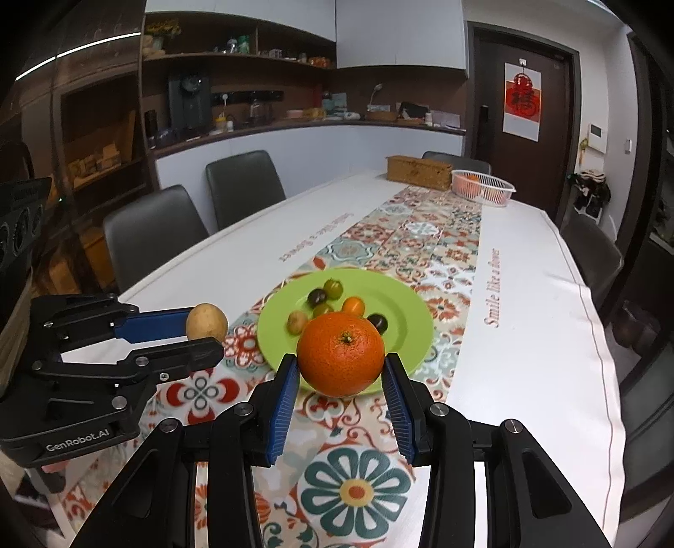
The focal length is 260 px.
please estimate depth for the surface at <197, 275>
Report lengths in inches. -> 17.9 inches
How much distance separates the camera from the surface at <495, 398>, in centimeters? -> 23.9 centimeters
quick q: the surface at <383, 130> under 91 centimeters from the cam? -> no
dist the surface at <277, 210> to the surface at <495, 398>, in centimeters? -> 69.3 centimeters
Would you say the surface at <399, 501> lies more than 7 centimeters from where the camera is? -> yes
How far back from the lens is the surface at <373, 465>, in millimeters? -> 196 millimeters
